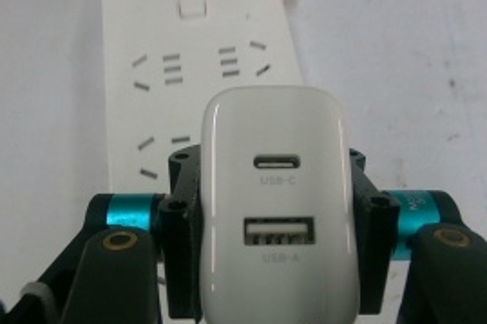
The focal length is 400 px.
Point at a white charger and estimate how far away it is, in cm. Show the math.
Pixel: (277, 256)
Edge pixels: (203, 215), (352, 215)
Span in the image = 352 - 203 = 149 px
Physical span ~ 3.4 cm
Distance from the camera = focal length * physical span / span in the image = 400 * 3.4 / 149 = 9.1 cm
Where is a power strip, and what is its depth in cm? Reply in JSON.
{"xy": [198, 40], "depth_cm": 17.9}
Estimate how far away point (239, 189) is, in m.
0.09
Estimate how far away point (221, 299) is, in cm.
8.7
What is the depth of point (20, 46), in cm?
21.7
